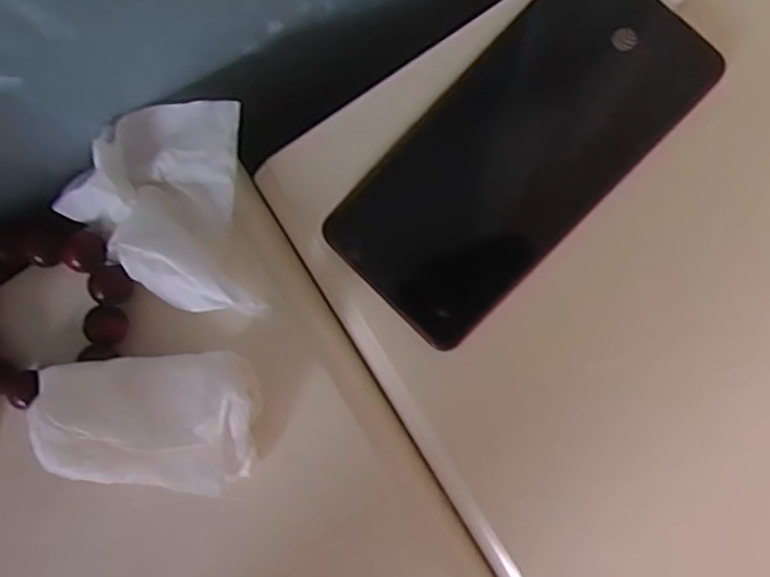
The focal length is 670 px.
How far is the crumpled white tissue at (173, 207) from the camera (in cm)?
29.3
